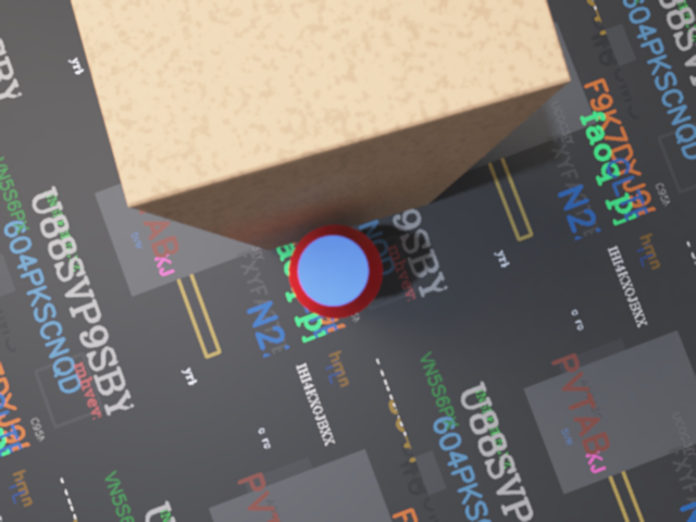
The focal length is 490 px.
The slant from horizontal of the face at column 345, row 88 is 0°.
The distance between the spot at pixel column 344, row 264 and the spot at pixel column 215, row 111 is 3.8 inches.
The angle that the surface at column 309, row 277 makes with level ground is 0°.
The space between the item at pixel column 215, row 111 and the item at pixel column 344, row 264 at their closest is 0.2 inches.
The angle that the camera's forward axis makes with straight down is 2°.
